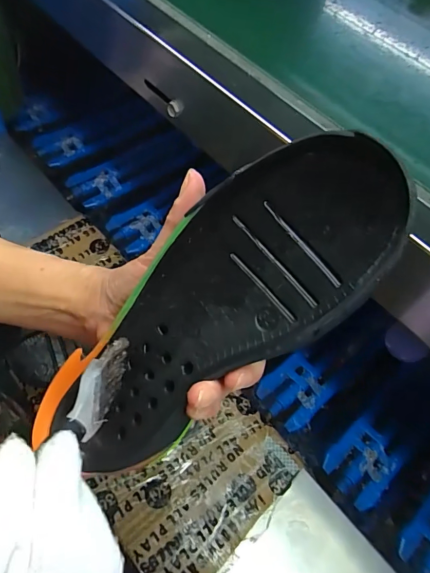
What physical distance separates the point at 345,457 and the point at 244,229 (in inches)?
20.19

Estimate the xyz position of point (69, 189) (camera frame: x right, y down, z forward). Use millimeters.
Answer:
(-292, -195, 808)

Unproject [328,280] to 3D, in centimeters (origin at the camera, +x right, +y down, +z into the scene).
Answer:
(5.4, -0.3, 19.4)

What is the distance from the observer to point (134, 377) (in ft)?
0.819

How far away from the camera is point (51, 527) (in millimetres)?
171

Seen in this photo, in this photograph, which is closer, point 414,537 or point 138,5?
point 138,5

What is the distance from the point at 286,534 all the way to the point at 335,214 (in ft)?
1.601

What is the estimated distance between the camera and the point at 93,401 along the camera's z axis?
0.235 metres

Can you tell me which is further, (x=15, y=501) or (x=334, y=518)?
(x=334, y=518)

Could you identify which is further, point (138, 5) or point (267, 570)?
point (267, 570)

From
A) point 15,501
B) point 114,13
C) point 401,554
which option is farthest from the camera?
point 401,554

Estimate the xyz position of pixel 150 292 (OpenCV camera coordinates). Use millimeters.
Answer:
(-39, 4, 247)

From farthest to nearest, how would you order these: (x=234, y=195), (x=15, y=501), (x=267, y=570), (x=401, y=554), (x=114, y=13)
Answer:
(x=401, y=554) > (x=267, y=570) > (x=114, y=13) > (x=234, y=195) > (x=15, y=501)

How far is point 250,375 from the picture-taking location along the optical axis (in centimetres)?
21.4

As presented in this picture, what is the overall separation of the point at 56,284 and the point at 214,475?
385 mm

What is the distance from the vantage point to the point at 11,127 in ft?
2.885

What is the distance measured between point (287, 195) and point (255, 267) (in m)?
0.041

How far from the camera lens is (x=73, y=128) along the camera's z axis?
921 millimetres

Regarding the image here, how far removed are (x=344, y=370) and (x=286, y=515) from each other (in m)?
0.262

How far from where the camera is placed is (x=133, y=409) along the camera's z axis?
0.249m

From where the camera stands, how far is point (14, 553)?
151 mm

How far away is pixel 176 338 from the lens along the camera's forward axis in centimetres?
23.4

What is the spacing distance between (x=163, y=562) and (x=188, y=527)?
0.047m
